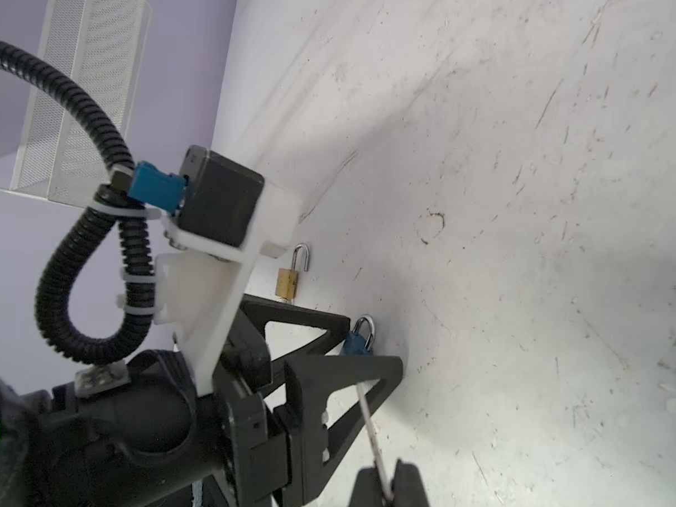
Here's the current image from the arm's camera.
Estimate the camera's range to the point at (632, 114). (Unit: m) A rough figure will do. ~0.14 m
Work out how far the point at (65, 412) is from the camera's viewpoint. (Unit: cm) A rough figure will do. ~16 cm
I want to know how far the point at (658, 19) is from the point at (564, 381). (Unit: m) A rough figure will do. ~0.14 m
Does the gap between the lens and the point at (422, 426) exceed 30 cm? no
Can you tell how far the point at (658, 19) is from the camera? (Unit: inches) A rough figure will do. ~5 in
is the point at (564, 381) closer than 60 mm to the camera no
